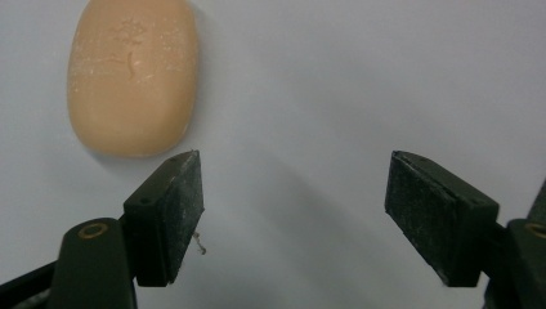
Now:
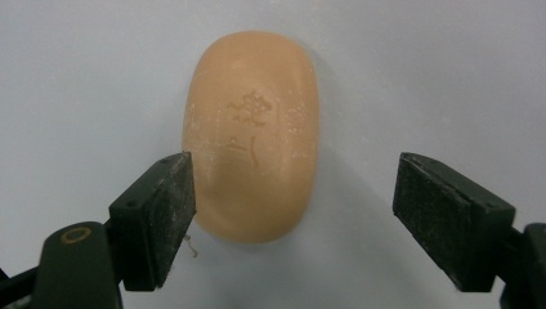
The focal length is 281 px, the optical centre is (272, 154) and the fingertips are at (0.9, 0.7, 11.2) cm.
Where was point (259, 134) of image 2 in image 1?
[135, 51]
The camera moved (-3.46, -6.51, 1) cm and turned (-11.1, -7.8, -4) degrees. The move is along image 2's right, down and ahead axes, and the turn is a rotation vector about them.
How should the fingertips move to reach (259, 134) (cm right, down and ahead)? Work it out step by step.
Match in image 1: (135, 51)
Lens distortion: small
Without the rotation = (135, 51) rotated by (11.1, 7.8, 4) degrees = (179, -17)
Shift in y = -17 − 134 = -151 px
Pixels from centre = -17 − 154 = -171 px
Depth = (focal length × move down − pixels from centre × move ahead) ÷ shift = (281 × (-6.51) − (-171) × 1) ÷ (-151) = (-1829.31 − (-171)) ÷ (-151) = -1658.31 ÷ (-151) = 11.0 cm
Right of the camera = (x − centre x) × depth ÷ focal length = (259 − 272) × 11.0 ÷ 281 = -0.5 cm
Down from the camera = (y − centre y) × depth ÷ focal length = (134 − 154) × 11.0 ÷ 281 = -0.8 cm
From the fingertips = (right, down, depth) − fingertips = (-0.5, -0.8, 11.0) − (0.9, 0.7, 11.2) = (-1.4, -1.5, -0.2) cm
If I closed now, would that point be between the fingertips? maybe
